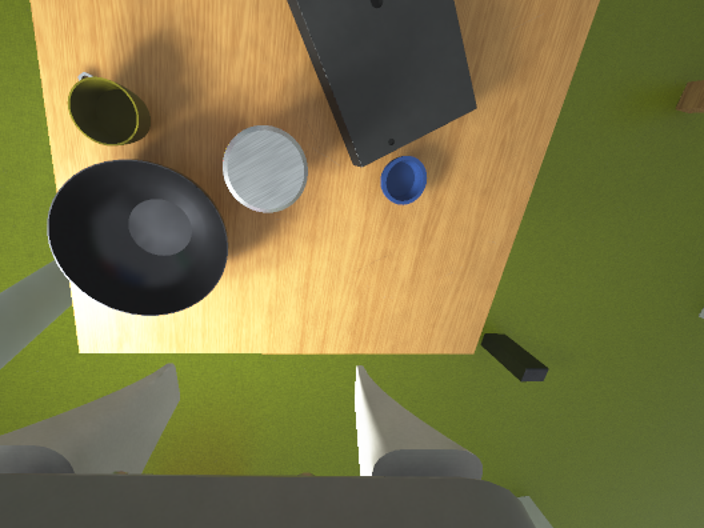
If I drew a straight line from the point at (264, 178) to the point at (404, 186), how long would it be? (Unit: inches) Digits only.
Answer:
8
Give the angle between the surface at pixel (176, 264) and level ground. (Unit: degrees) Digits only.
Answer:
33
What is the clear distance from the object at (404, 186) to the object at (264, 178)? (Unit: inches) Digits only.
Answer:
4
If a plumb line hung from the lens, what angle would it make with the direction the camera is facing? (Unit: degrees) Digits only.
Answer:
26
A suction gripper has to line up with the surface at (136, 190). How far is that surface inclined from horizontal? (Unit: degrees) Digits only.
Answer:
35
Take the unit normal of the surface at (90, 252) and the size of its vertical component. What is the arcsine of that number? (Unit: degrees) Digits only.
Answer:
35
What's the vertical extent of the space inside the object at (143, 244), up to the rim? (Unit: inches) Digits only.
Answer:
3
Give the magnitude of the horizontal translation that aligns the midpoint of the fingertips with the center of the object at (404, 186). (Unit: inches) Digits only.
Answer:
7
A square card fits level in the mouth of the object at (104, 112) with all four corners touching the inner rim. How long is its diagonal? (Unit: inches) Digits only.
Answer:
2
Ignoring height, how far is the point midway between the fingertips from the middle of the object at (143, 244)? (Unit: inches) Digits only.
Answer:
5
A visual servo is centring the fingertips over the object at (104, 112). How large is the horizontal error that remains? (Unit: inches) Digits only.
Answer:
6
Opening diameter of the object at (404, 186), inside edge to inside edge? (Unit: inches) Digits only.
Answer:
2
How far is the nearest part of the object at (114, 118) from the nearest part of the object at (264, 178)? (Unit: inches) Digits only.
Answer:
3
